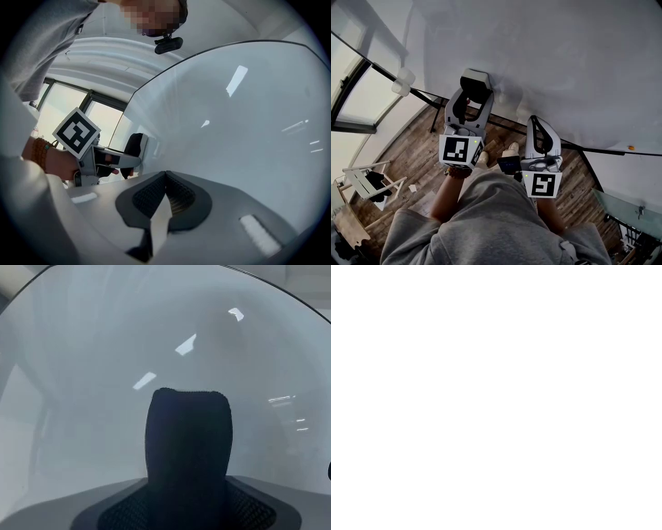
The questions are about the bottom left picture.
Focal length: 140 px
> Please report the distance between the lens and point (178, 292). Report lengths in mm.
Roughly 201 mm
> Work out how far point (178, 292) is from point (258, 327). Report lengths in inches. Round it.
Roughly 6 in
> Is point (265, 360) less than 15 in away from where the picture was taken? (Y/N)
Y
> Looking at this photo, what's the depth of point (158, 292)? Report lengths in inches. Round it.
Roughly 8 in
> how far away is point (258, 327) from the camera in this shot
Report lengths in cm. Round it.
Roughly 18 cm
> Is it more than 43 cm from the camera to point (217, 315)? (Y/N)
N
